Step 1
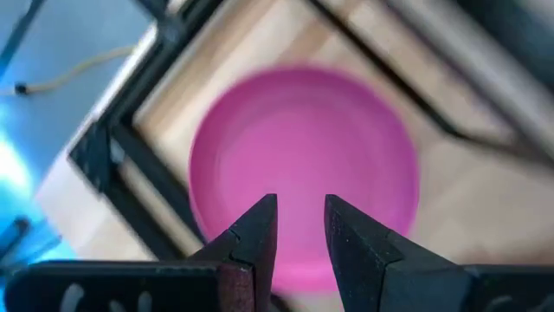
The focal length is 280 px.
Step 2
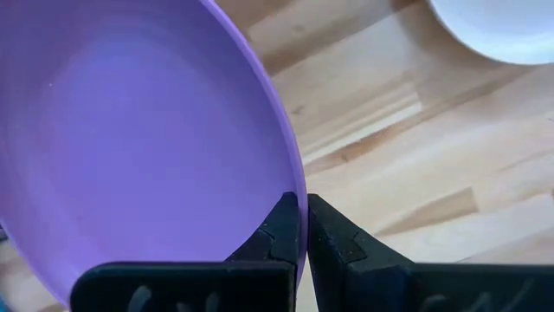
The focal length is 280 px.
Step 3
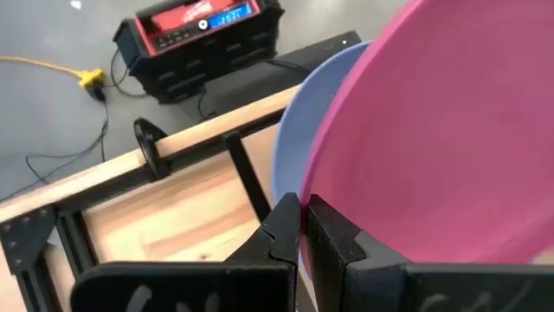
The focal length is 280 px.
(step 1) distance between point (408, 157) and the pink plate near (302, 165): 8.8 cm
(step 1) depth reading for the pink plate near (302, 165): 25.5 cm
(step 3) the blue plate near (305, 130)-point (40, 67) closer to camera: the blue plate near (305, 130)
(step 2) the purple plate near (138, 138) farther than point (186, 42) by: 2.4 cm
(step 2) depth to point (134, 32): 12.5 cm
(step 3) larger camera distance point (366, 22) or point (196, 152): point (366, 22)
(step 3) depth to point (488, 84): 11.6 cm
